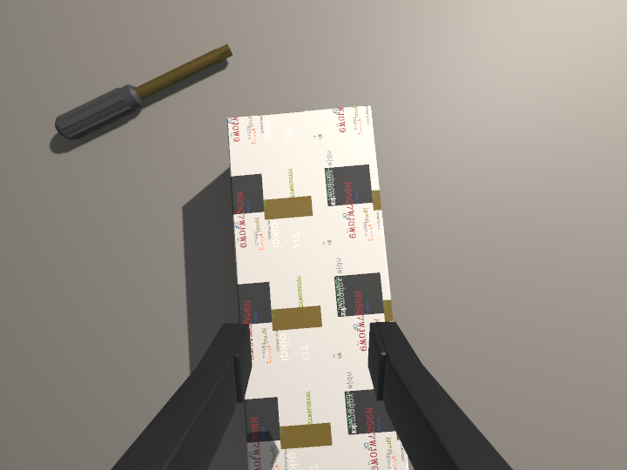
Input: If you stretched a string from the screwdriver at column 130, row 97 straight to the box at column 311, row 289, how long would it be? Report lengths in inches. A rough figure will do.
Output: Somewhere around 8 inches.
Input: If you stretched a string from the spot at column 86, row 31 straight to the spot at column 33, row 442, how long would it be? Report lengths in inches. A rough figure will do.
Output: Somewhere around 13 inches.
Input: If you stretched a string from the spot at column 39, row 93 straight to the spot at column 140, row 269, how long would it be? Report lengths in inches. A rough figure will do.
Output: Somewhere around 7 inches.
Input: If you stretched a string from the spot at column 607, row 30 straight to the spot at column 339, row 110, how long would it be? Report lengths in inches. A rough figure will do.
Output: Somewhere around 10 inches.
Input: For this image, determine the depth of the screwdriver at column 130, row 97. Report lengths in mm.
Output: I'd say 249 millimetres.
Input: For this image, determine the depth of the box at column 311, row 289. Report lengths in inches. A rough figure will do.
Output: The depth is 7 inches.
